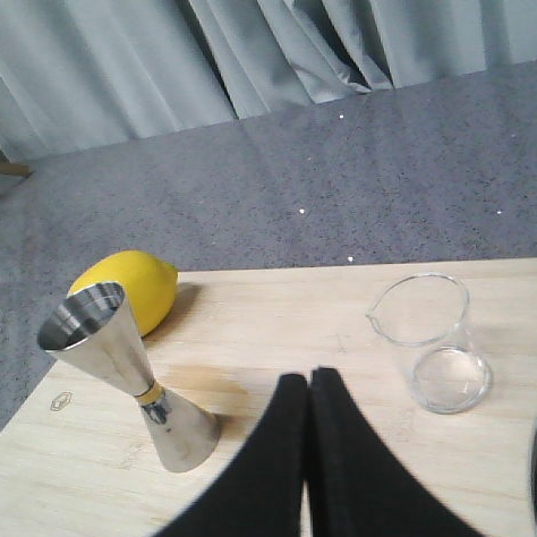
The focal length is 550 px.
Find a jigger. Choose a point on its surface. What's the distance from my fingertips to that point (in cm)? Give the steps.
Where the fingertips would meet: pixel (317, 410), depth ≈ 11.7 cm
Jigger: pixel (90, 333), depth ≈ 28.7 cm
Forward = object depth - fingertip depth = 28.7 - 11.7 = 17.0 cm
Right of the fingertips ≈ -11.6 cm
Down from the fingertips ≈ 0.6 cm
Distance = sqrt(forward^2 + right^2 + down^2) = sqrt(17.0^2 + (-11.6)^2 + 0.6^2) = 20.6 cm
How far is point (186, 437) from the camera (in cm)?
32.3
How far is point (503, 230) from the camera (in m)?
0.410
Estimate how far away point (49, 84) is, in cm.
83.6
